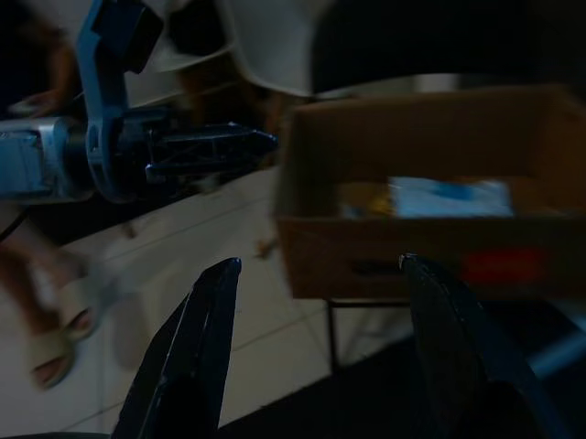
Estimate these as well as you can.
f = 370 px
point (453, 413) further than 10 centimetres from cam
No
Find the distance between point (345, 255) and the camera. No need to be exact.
Roughly 47 centimetres
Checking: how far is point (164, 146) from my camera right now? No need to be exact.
Roughly 23 centimetres
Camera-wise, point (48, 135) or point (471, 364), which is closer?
Point (471, 364)
